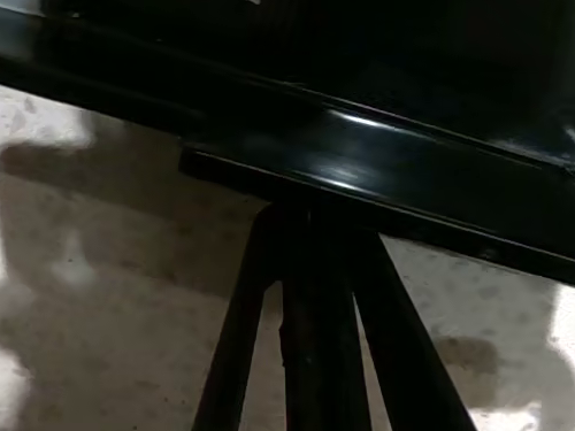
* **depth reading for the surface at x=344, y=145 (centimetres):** 12.0
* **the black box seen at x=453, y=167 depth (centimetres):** 12.6
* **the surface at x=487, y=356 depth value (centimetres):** 16.2
